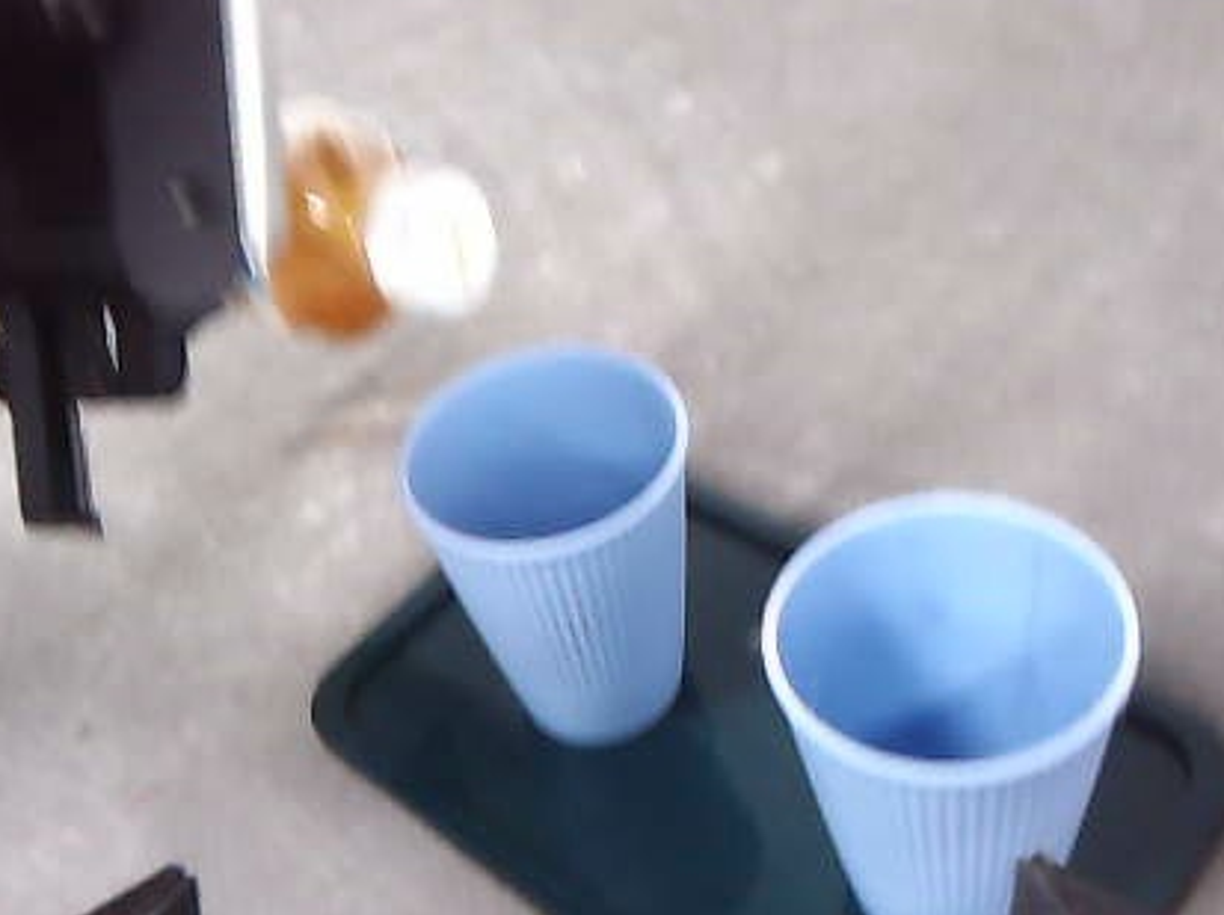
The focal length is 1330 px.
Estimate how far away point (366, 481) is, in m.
0.551
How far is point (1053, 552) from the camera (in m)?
0.327
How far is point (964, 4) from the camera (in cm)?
71.1
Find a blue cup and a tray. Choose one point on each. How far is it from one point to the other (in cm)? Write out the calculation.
Blue cup: at (952, 635), depth ≈ 36.3 cm
Tray: at (677, 848), depth ≈ 40.8 cm
Offset across the image ≈ 9.9 cm
Depth offset = 40.8 − 36.3 = 4.5 cm
Total distance = √(offset across the image² + depth offset²) = √(9.9² + 4.5²) = 10.9 cm
